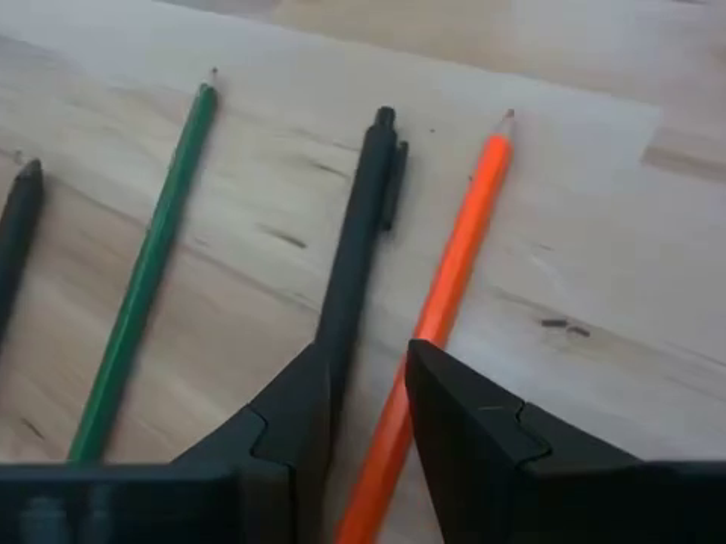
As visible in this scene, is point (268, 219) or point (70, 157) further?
point (70, 157)

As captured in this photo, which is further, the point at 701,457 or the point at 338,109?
the point at 338,109

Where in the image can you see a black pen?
[359,244]

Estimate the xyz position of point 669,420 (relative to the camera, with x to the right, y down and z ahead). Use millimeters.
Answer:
(63, 31, 107)

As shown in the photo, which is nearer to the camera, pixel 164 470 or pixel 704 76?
pixel 164 470

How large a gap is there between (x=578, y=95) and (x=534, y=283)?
0.064m

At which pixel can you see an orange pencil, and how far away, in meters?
(449, 272), 0.128 meters

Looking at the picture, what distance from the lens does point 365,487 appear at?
108 mm

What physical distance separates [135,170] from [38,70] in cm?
10.0

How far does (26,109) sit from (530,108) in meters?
0.207

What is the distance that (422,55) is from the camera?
172 millimetres

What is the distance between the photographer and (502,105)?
6.09 inches

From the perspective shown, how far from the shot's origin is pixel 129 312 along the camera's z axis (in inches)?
5.42

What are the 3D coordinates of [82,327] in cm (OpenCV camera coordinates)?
(-8.7, 1.7, 14.4)

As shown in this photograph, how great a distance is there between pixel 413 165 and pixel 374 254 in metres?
0.032

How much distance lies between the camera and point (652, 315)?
11.7 cm

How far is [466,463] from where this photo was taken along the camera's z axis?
75mm

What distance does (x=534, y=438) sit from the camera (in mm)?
65

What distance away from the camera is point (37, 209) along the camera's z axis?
170mm

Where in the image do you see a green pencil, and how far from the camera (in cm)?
(147, 272), 14.4 cm
